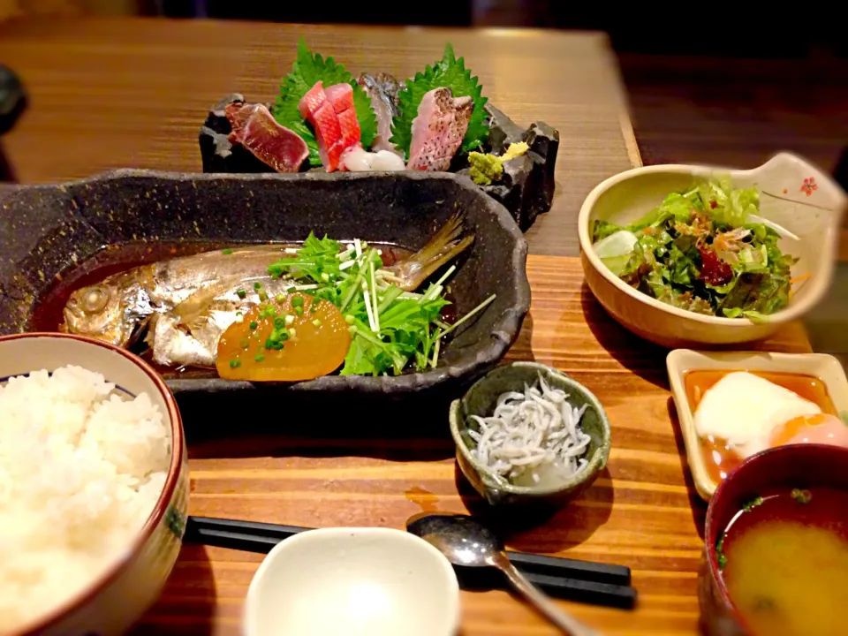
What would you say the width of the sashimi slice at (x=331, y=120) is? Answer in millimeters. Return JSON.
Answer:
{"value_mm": 30}
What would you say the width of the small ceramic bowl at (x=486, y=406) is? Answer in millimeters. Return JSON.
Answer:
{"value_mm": 73}
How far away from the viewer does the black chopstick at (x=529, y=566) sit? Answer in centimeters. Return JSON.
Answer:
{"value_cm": 37.8}
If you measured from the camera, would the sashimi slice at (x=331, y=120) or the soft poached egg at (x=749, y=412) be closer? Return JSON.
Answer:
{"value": "soft poached egg"}
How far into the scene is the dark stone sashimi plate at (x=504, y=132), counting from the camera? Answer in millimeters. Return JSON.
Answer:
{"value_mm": 585}
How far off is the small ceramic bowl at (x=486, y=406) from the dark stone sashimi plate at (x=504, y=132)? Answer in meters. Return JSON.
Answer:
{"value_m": 0.231}
